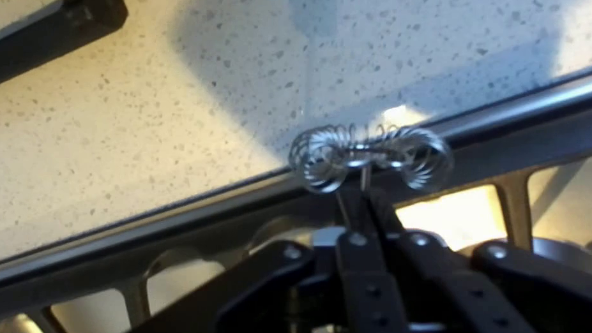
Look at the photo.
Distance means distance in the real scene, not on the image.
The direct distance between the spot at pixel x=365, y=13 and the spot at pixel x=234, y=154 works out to 4.0 inches.
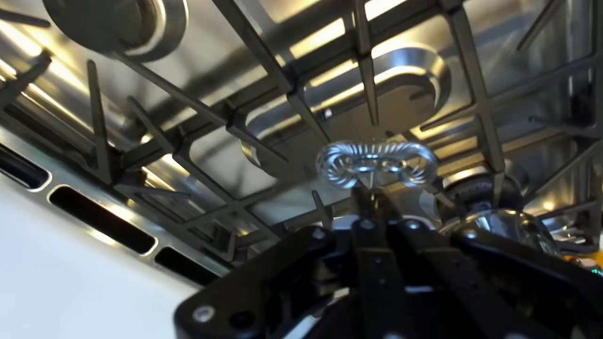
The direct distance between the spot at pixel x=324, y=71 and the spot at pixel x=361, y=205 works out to 8.6 inches.
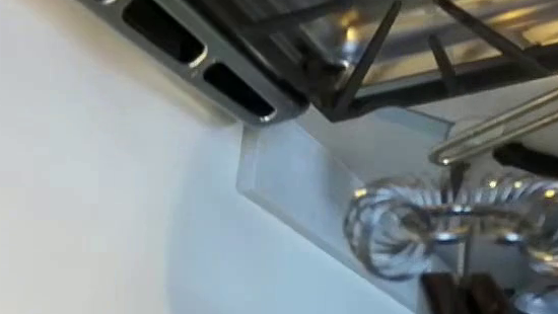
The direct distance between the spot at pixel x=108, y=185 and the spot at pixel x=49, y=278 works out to 3.6 inches.
